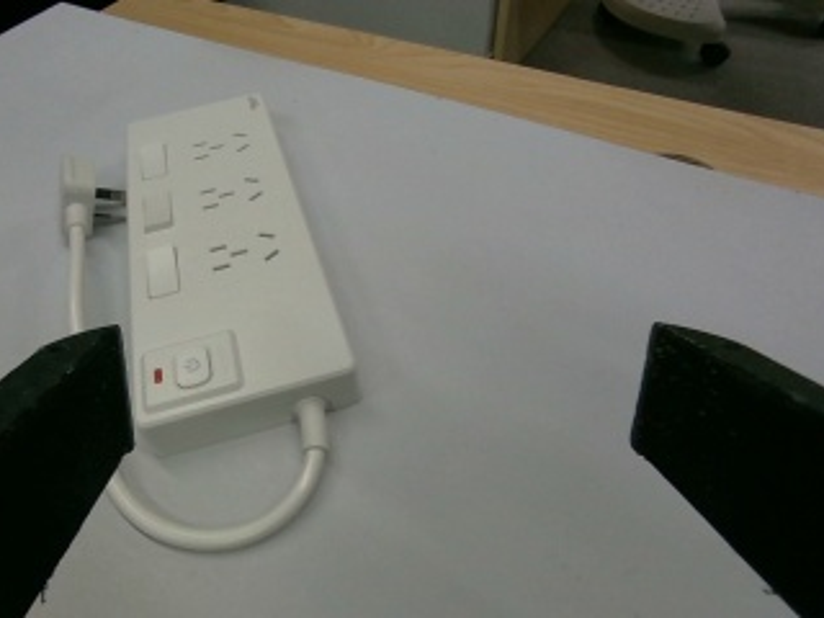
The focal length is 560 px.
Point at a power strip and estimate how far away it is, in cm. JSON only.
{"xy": [238, 341], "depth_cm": 22.4}
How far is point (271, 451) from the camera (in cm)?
21.8
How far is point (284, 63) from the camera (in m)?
0.414
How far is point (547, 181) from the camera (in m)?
0.302
